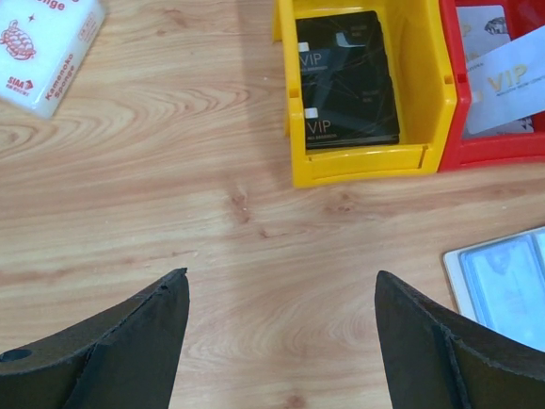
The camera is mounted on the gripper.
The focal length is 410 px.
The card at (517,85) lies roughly 272 millimetres from the fingertips.
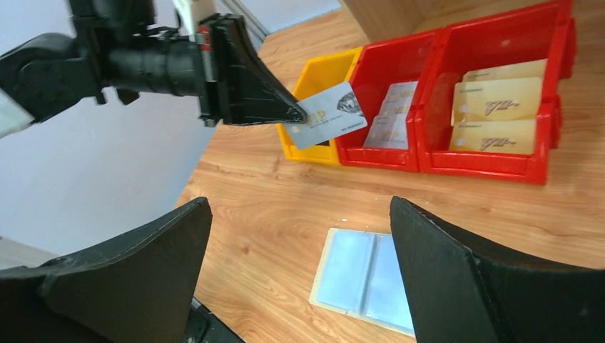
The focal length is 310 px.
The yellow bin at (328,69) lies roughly 434 millimetres from the fingertips.
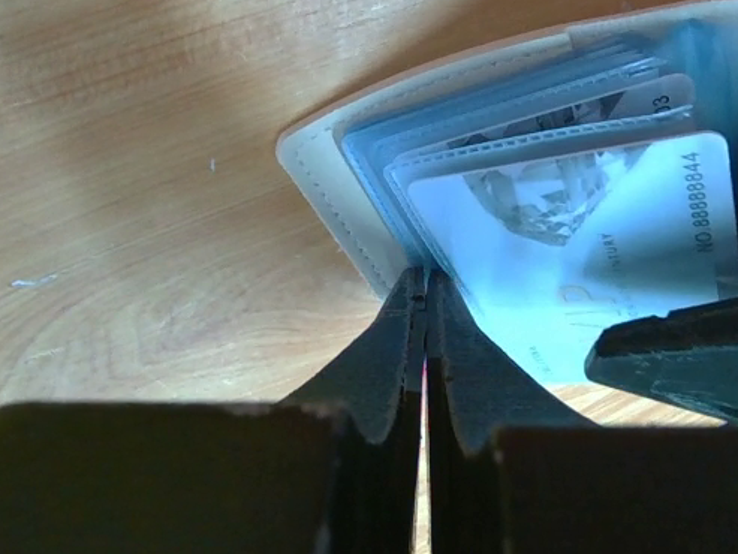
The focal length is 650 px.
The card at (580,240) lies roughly 44 millimetres from the fingertips.
